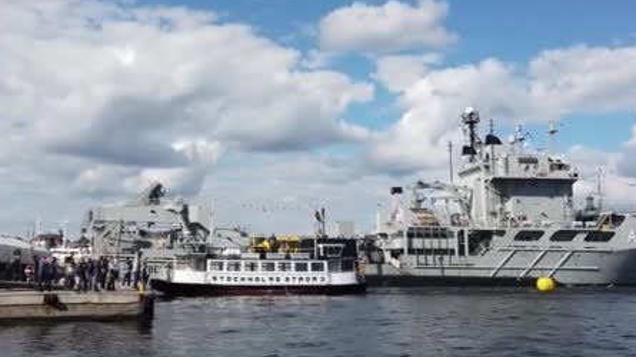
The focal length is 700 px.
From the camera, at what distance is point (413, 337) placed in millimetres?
30162

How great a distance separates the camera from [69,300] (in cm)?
3253

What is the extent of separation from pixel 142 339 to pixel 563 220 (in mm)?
51542

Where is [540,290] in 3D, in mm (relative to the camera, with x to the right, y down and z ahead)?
(19134, 9633, 61214)

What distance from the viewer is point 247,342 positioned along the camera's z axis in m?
28.4

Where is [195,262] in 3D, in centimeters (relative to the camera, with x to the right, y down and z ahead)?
(-1007, 685, 5686)

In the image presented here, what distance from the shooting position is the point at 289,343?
28.2 m

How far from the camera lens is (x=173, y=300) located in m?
52.2

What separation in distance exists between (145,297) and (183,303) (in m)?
15.9

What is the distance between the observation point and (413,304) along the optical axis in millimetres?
46873

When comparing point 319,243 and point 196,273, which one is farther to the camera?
point 319,243

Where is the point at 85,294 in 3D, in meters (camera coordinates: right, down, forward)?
(-11.04, 5.53, 32.74)

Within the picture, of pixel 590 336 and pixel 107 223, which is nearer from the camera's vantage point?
pixel 590 336

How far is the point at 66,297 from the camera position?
32549mm

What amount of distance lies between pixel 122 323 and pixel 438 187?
46653mm

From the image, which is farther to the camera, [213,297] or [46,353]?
[213,297]

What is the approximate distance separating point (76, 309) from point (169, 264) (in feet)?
103

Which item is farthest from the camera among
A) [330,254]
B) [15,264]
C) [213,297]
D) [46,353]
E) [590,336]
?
[330,254]

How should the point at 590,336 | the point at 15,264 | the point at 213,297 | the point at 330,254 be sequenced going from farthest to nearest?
the point at 330,254, the point at 213,297, the point at 15,264, the point at 590,336

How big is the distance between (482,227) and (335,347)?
43.0m

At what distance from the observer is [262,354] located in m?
25.1

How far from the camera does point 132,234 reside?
6836 centimetres

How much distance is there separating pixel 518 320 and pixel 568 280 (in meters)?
30.8
